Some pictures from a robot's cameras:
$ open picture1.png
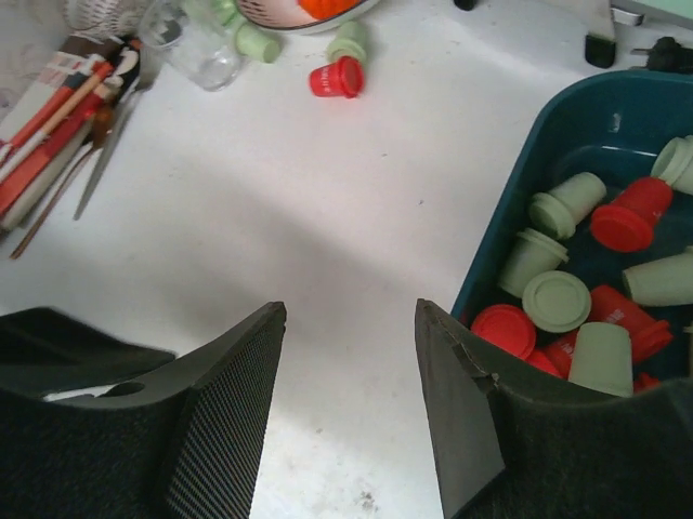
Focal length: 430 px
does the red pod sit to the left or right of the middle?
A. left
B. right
B
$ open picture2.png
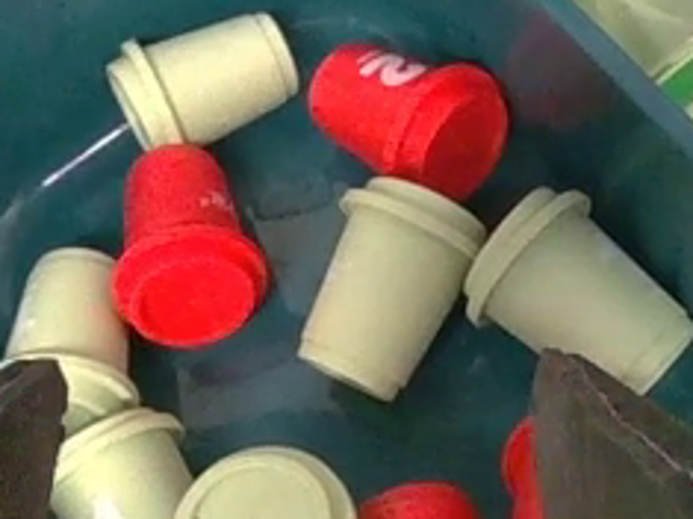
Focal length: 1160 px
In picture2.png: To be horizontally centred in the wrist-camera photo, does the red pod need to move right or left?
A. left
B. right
B
